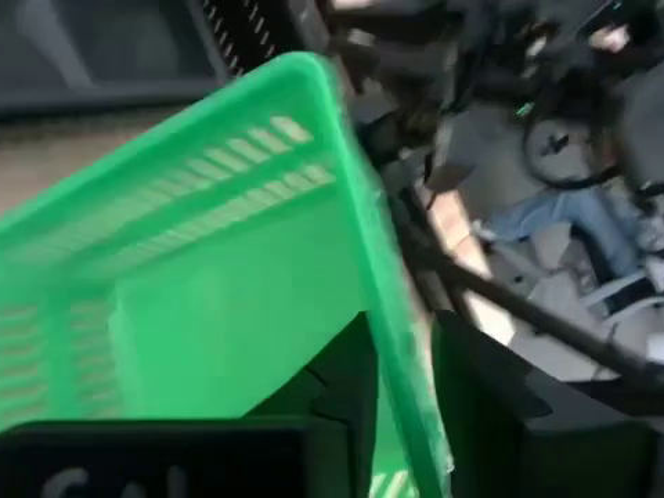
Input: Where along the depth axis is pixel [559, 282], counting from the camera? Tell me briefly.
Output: It's roughly 70 inches from the lens.
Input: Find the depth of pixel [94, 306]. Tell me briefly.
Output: 7 inches from the camera.
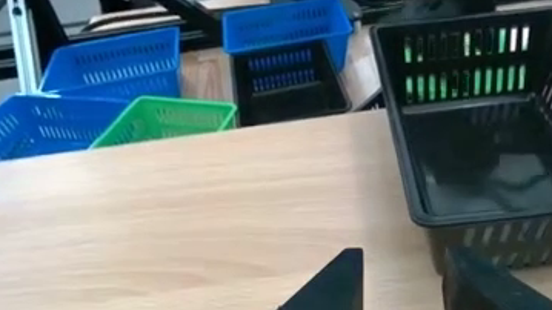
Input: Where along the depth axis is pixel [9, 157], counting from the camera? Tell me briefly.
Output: It's roughly 25 inches from the lens.
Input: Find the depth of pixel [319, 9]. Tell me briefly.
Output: 29 inches from the camera.
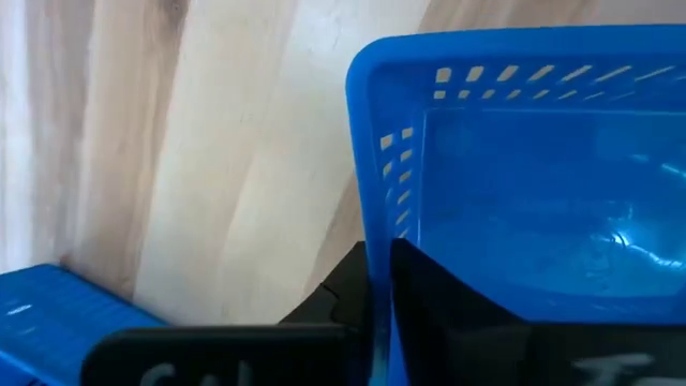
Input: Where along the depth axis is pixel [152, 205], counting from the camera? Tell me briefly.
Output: It's roughly 7 inches from the lens.
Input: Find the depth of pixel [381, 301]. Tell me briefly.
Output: 3 inches from the camera.
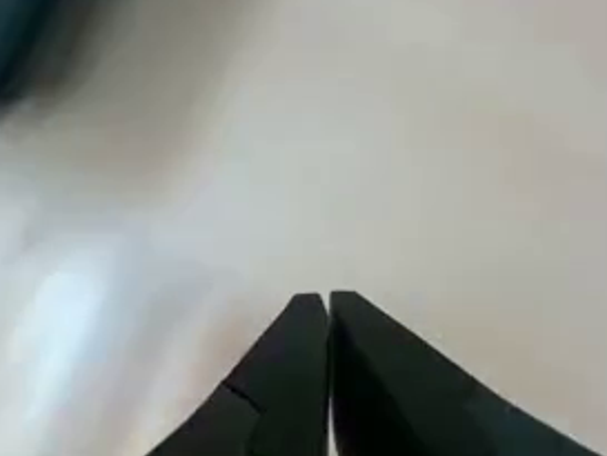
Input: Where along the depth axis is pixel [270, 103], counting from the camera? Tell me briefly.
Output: It's roughly 13 inches from the lens.
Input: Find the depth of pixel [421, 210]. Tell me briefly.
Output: 13 inches from the camera.
